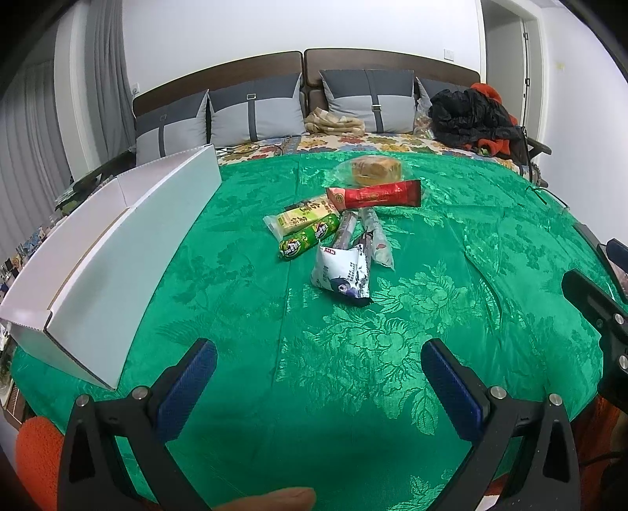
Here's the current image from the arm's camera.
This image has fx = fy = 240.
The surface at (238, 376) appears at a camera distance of 7.1in.
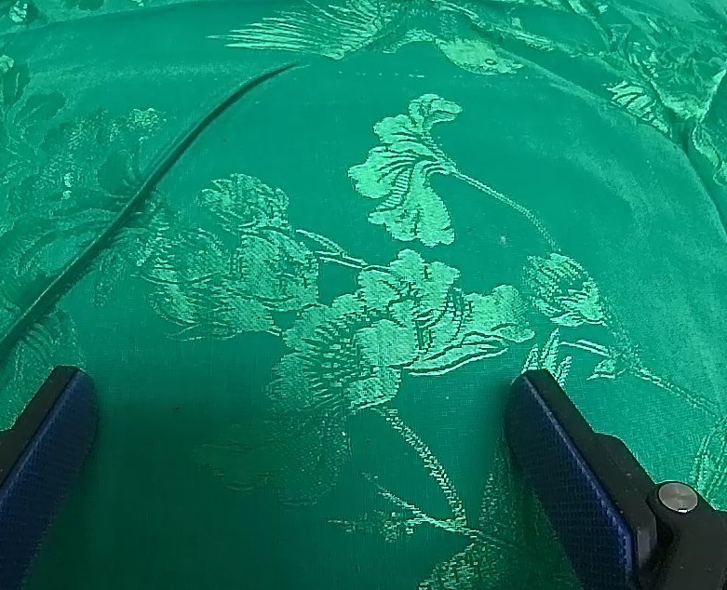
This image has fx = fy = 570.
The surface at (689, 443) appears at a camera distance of 4.7in.
